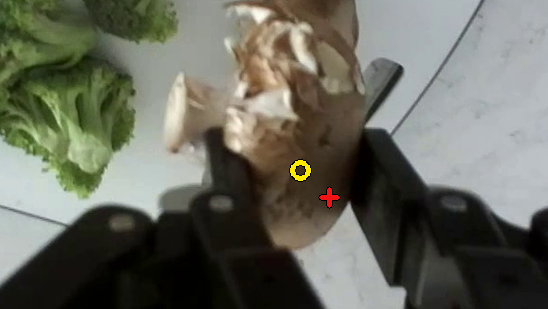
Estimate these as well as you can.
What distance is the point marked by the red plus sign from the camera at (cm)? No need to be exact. 16 centimeters.
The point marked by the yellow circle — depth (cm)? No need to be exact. 15 centimeters.
